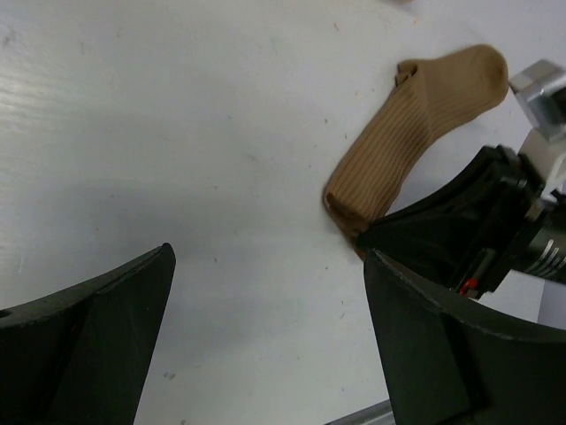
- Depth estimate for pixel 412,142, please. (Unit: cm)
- 34.3 centimetres
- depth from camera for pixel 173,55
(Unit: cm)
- 20.8 centimetres
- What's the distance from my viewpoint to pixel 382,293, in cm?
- 12.3 centimetres
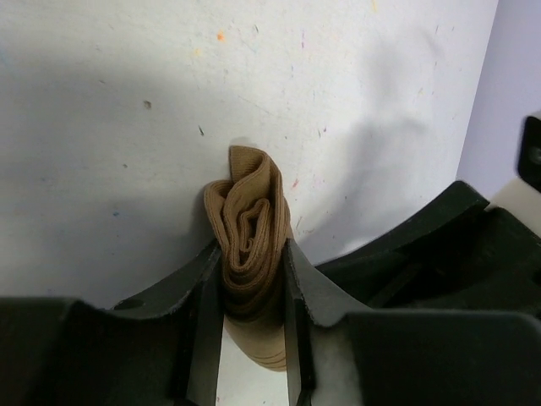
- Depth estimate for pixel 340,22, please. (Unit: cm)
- 19.7 centimetres
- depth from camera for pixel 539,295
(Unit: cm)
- 13.5 centimetres
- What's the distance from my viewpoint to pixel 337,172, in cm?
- 23.8 centimetres
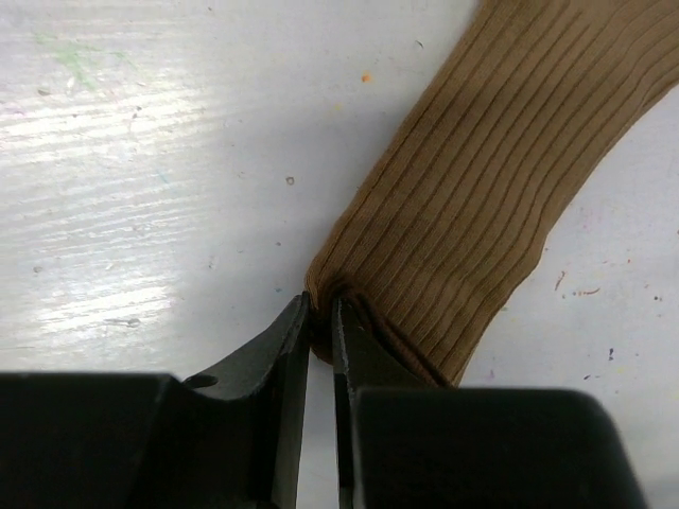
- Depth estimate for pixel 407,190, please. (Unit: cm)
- 15.1 centimetres
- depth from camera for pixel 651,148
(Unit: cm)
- 17.1 centimetres
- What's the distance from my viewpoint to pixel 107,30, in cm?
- 12.3 centimetres
